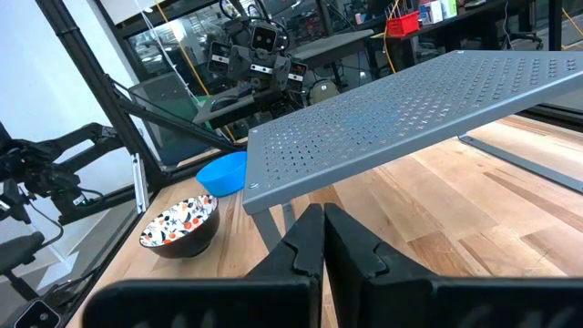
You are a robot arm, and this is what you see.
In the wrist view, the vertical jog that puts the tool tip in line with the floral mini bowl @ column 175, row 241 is 17.4 cm down.
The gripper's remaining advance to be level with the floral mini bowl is 23.2 cm.
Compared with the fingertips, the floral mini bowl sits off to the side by 16.8 cm left.
